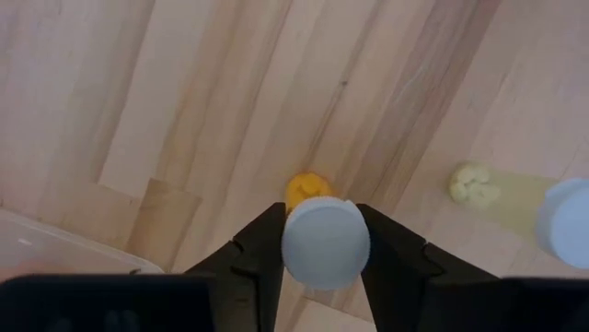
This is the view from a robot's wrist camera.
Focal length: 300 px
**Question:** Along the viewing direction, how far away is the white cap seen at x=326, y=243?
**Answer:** 8.0 cm

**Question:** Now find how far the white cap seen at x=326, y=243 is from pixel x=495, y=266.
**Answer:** 12.7 cm

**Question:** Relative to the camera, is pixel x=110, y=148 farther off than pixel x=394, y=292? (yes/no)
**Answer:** yes

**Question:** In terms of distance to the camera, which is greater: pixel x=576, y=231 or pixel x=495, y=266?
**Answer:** pixel x=495, y=266

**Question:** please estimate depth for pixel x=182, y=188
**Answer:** 14.1 cm

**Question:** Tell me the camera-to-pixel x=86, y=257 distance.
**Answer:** 14.5 cm

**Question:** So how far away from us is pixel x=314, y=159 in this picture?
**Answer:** 14.1 cm

